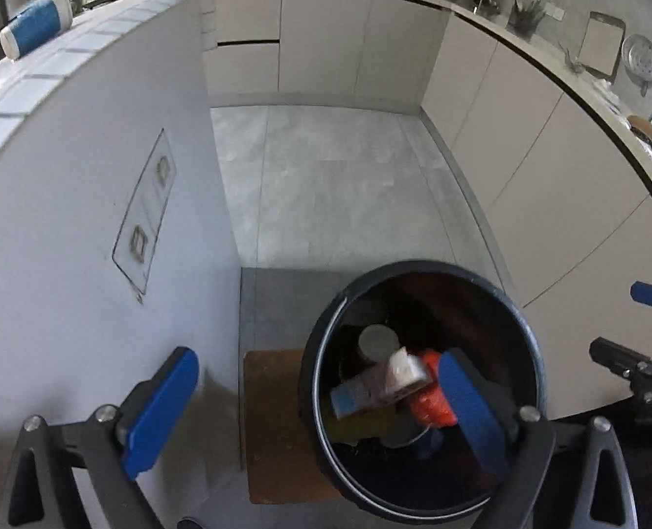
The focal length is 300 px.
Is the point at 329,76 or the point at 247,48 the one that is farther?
the point at 329,76

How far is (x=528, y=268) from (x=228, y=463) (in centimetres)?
103.1

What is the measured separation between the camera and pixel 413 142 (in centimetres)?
141.8

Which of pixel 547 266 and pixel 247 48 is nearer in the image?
pixel 547 266

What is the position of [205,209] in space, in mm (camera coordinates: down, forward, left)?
(-94, 472, 204)

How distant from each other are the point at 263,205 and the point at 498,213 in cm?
89.7

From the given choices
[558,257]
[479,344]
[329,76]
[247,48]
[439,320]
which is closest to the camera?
[479,344]

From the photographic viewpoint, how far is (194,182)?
39.9cm

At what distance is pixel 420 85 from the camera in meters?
1.375

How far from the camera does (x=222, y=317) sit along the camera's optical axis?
23.81 inches

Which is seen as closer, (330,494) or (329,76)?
(330,494)

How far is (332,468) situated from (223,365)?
45.2 centimetres

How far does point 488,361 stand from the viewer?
0.290 m

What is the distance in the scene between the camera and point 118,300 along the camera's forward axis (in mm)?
186

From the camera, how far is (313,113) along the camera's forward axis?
1444 millimetres

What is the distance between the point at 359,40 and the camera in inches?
45.11

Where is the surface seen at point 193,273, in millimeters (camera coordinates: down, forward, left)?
(13, 399, 189)

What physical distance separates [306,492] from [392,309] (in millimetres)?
278

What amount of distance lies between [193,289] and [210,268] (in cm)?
11.9

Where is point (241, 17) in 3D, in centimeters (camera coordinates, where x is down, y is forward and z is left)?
(-113.5, 97.7, 37.4)

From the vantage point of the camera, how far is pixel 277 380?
395 mm

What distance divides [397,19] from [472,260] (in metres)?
1.166

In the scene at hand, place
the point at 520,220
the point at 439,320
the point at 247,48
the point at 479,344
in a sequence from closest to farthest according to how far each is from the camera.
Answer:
the point at 479,344 < the point at 439,320 < the point at 520,220 < the point at 247,48
